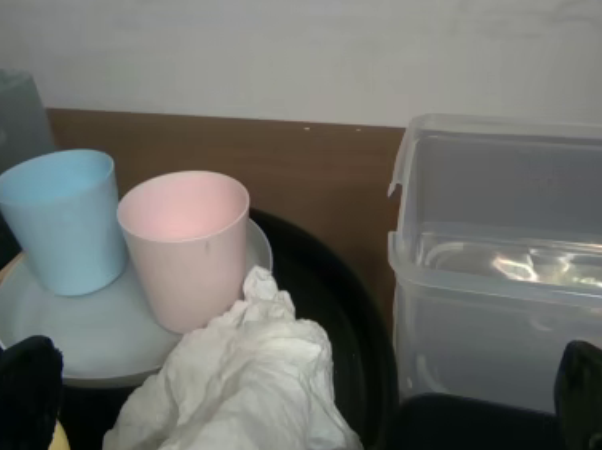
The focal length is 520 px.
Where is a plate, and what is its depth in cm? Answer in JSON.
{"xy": [109, 337], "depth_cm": 33.2}
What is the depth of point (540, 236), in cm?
39.5
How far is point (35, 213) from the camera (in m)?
0.32
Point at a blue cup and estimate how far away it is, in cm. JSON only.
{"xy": [66, 241], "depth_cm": 33.3}
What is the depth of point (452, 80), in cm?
58.4
